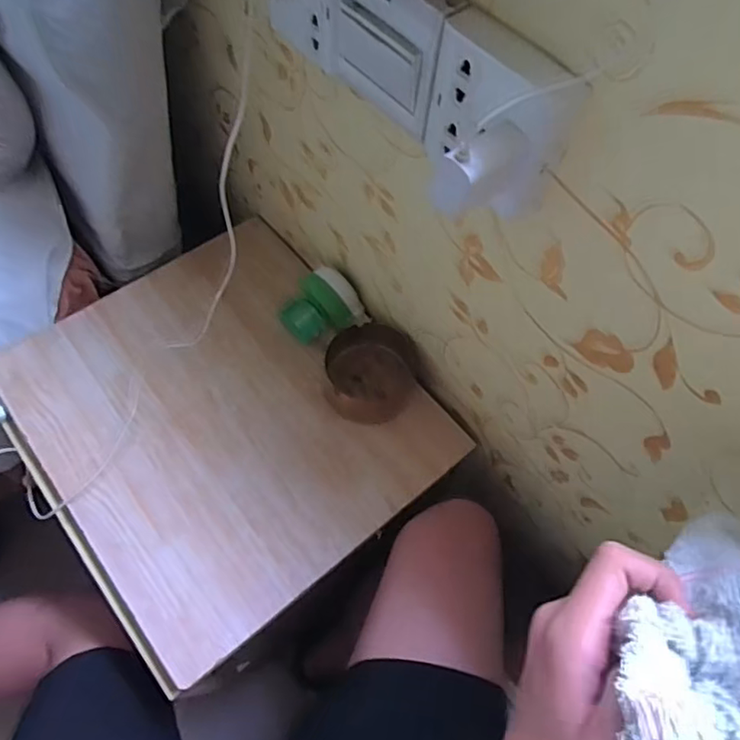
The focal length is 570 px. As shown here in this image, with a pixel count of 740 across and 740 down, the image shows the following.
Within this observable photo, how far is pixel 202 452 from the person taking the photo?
0.568 metres

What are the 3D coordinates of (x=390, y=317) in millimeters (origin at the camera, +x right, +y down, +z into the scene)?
(21, -55, 602)

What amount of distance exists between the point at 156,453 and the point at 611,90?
19.06 inches

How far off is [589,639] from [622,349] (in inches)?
7.47

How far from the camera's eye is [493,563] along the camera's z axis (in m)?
0.521

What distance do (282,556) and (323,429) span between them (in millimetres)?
130

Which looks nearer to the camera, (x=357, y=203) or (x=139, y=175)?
(x=357, y=203)

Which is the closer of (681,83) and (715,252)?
(681,83)

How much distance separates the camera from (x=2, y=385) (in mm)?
587

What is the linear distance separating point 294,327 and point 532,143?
1.170ft

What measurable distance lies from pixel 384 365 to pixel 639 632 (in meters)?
0.412

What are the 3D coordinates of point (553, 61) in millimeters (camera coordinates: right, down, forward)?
(92, -155, 289)

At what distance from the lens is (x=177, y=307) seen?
638 mm

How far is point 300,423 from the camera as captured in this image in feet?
1.942

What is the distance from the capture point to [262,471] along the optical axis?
1.863ft

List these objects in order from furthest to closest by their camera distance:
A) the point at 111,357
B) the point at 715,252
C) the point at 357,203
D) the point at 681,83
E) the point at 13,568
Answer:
1. the point at 13,568
2. the point at 111,357
3. the point at 357,203
4. the point at 715,252
5. the point at 681,83

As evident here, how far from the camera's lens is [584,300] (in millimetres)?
374

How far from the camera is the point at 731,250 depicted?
279mm

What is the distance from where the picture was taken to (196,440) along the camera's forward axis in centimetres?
57.3

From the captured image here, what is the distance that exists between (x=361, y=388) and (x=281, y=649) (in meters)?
0.515

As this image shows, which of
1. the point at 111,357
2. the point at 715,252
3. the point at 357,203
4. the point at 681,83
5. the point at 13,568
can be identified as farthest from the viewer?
the point at 13,568

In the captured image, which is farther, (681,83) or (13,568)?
(13,568)

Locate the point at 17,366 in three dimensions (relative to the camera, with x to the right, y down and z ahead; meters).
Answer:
(-0.368, -0.004, 0.599)
